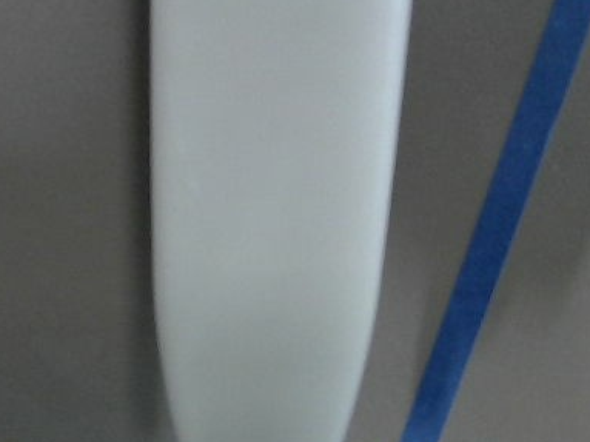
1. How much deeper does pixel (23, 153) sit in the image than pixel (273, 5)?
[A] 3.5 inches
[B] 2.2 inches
[B] 2.2 inches
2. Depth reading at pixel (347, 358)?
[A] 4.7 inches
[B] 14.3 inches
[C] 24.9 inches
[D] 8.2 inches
[A] 4.7 inches
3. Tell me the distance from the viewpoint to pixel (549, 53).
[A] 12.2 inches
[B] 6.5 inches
[B] 6.5 inches
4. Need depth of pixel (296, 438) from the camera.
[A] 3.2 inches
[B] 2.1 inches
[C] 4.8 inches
[C] 4.8 inches
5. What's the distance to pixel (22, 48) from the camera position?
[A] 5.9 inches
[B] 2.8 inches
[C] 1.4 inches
[A] 5.9 inches
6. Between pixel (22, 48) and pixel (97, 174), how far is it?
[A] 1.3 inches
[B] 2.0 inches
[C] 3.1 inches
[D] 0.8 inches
[A] 1.3 inches
